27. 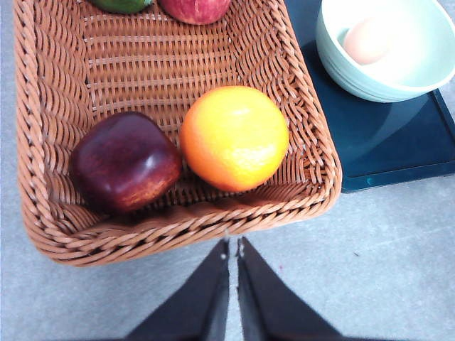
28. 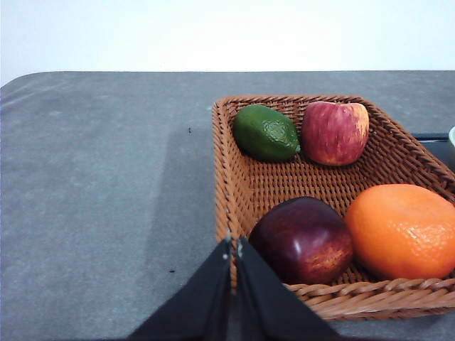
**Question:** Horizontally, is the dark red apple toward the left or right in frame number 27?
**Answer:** left

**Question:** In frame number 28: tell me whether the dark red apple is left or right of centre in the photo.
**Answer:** right

